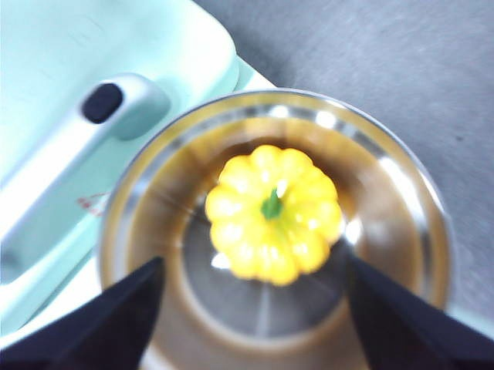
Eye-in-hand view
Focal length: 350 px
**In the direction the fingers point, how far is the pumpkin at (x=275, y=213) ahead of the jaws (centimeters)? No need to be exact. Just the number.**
6

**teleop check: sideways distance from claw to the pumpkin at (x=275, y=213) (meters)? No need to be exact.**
right 0.01

